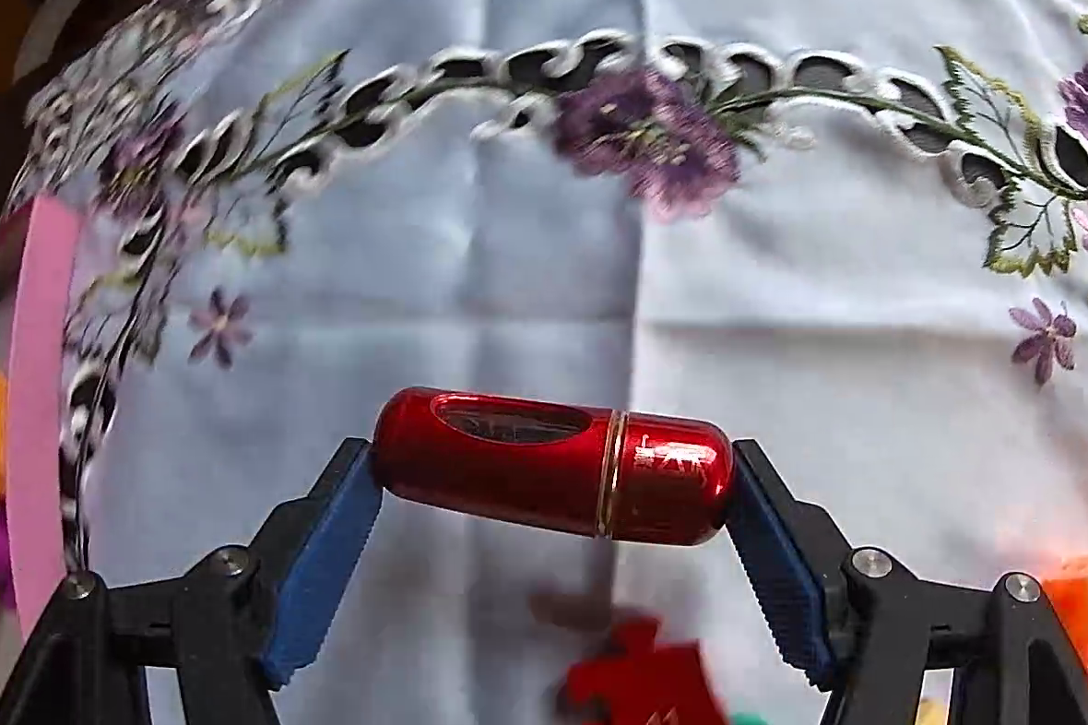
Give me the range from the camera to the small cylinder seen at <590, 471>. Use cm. Maybe 10.0 centimetres.
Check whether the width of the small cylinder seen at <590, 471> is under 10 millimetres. no
